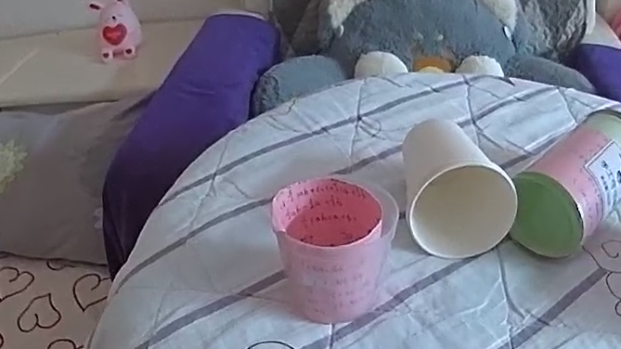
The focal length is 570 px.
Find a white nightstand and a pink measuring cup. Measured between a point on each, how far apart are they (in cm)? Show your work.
White nightstand: at (54, 67), depth: about 126.2 cm
Pink measuring cup: at (332, 226), depth: about 35.4 cm
Gap in the image plane: about 72.8 cm
Depth gap = 126.2 - 35.4 = 90.8 cm
Distance = sqrt(gap in the image plane^2 + depth gap^2) = sqrt(72.8^2 + 90.8^2) = 116.4 cm
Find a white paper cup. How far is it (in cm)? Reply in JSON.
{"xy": [461, 197], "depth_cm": 36.1}
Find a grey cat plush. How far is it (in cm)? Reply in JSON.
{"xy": [384, 20], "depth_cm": 97.6}
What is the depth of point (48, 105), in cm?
116.8
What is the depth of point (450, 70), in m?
0.968
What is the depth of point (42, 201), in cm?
100.3
